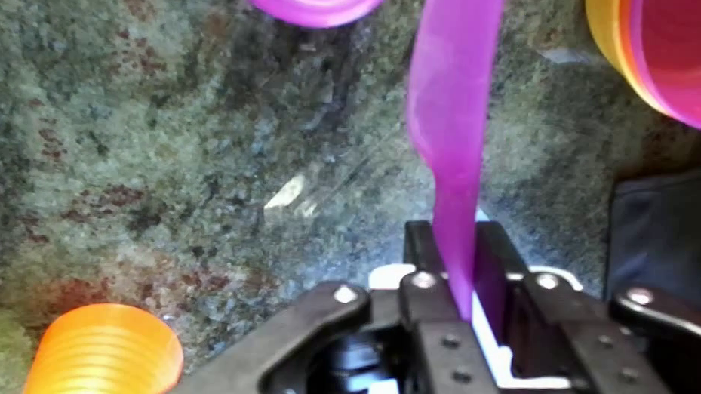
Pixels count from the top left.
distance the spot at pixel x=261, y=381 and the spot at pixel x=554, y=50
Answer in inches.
9.5

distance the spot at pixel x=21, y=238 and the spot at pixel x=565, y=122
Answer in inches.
11.3

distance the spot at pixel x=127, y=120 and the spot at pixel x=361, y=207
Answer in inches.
4.9

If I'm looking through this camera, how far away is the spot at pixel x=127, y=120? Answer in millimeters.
259

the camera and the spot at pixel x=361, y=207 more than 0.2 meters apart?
Yes

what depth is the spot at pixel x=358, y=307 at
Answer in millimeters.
116

